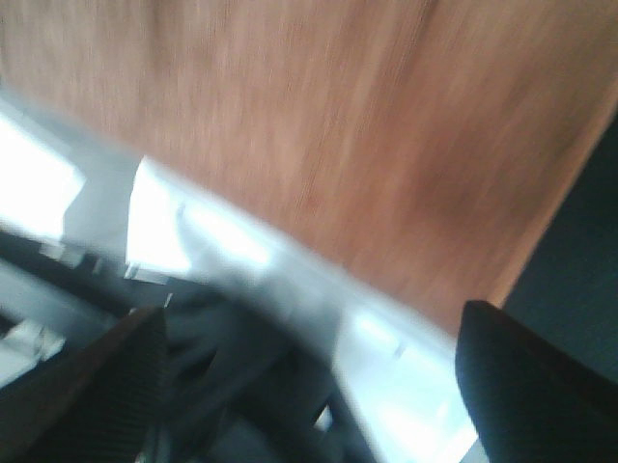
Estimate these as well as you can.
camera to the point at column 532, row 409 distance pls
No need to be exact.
Depth: 9cm.
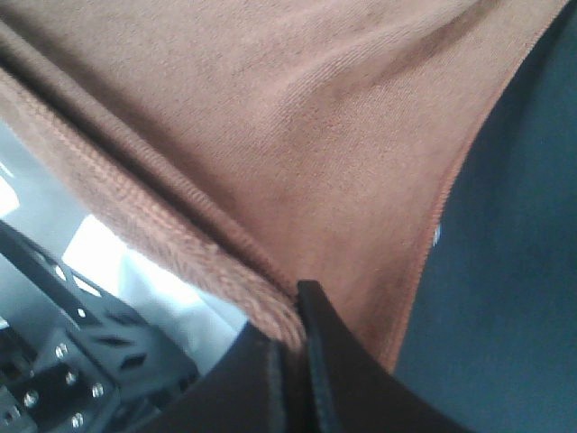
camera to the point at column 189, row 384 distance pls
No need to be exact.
Depth: 57cm.
